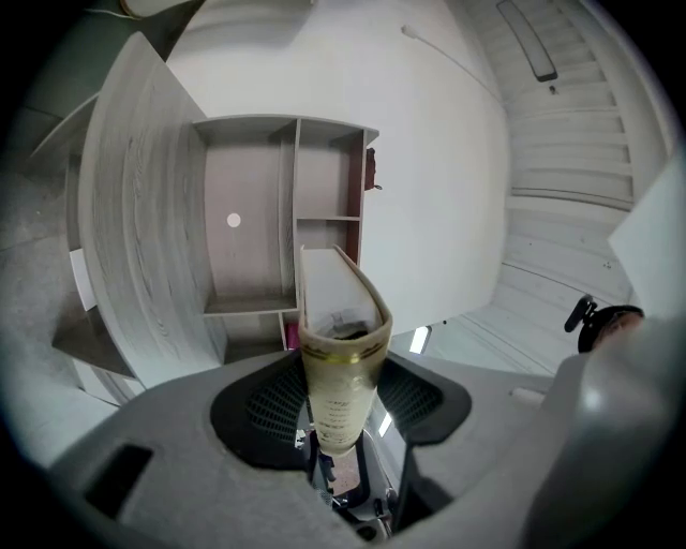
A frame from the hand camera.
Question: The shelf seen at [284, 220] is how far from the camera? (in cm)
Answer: 55.4 cm

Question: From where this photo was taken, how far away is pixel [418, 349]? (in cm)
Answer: 183.7 cm

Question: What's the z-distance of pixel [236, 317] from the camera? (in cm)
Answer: 60.7 cm

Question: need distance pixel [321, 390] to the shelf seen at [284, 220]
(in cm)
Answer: 57.1 cm

